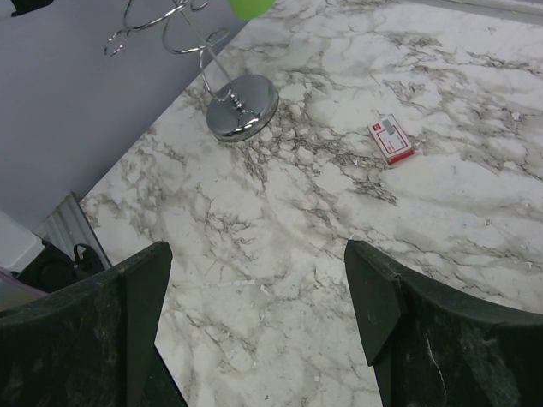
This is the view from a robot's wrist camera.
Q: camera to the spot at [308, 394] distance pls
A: ~14.9 in
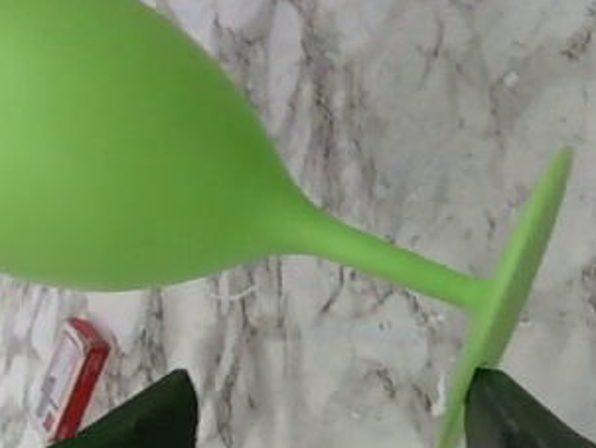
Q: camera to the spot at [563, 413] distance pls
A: ~10.1 in
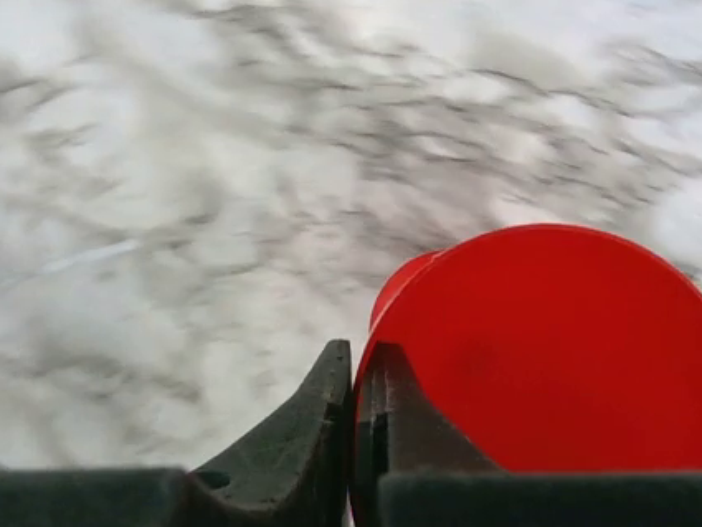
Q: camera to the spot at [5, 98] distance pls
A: ~13.9 in
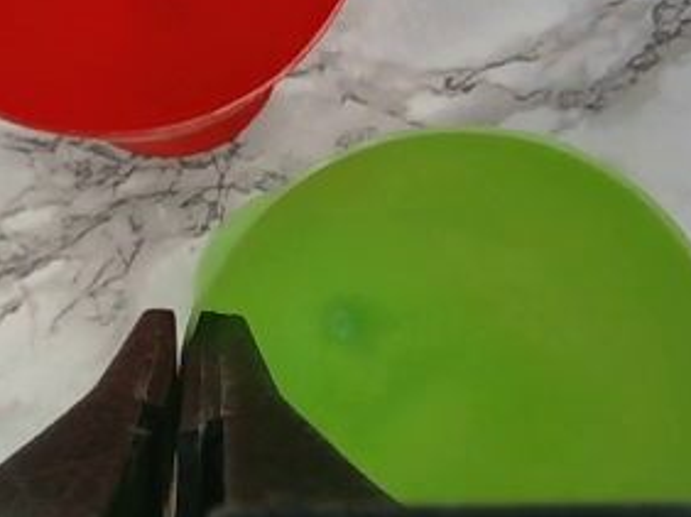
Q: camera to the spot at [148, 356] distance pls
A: ~4.6 in
